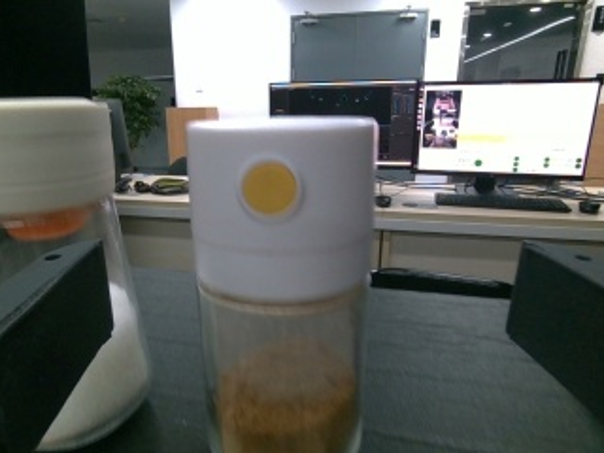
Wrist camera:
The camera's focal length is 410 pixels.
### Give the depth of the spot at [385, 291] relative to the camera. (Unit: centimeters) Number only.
32.3

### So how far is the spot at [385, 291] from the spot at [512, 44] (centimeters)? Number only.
377.4

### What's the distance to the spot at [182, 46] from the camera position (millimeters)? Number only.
4094

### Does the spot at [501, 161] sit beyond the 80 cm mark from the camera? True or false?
true

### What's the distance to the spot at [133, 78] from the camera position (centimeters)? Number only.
432.1

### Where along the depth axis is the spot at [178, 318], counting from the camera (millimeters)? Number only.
290

